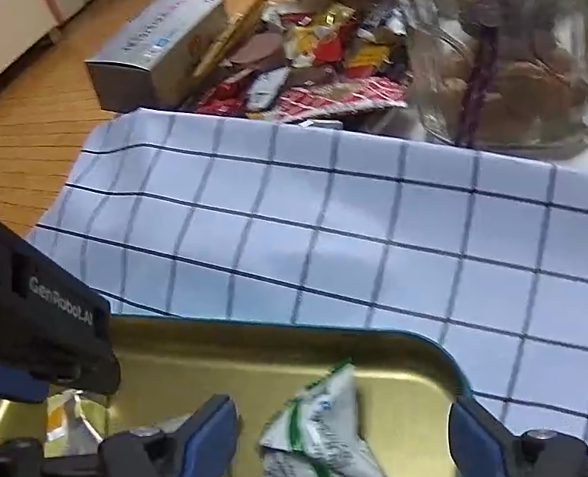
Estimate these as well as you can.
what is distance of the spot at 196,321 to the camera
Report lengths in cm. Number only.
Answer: 29.7
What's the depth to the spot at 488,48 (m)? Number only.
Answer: 0.261
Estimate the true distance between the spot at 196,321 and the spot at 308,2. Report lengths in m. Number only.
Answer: 0.394
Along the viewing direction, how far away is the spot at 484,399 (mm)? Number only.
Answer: 251
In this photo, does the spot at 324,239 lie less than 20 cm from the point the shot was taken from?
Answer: Nope
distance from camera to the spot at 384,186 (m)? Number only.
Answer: 0.312
